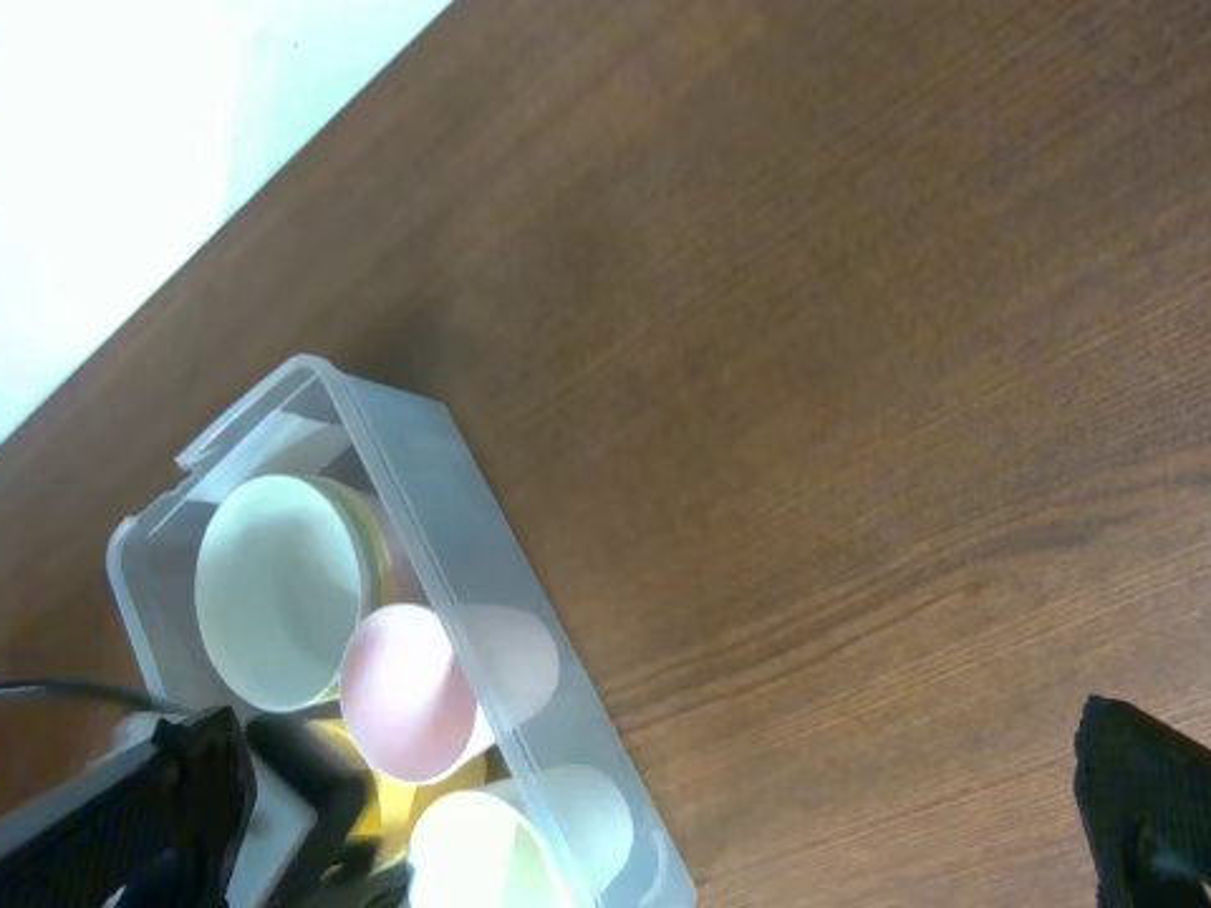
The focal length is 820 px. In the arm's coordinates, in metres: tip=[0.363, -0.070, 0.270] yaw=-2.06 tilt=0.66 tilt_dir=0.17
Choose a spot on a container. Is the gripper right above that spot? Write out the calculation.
Container: pixel (311, 442)
Where the gripper would land: (927, 582)
Offset right in the picture ≈ -0.305 m
Offset up in the picture ≈ 0.065 m
Picture right, in the arm's axes = (cos(yaw), sin(yaw)) = (cos(-2.06), sin(-2.06)) = (-0.470, -0.883)
Picture up, in the arm's axes = (-sin(yaw), cos(yaw)) = (0.883, -0.470)
Move = offset right · picture right + offset up · picture up = -0.305 · (-0.470, -0.883) + 0.065 · (0.883, -0.470) = (0.201, 0.239) m
New position = tip + move = (0.363, -0.070) + (0.201, 0.239) = (0.564, 0.169) m
Distance to move = √(0.201² + 0.239²) = 0.312 m
Lined up (within 0.02 m)? 0.312 ≥ 0.02, so no
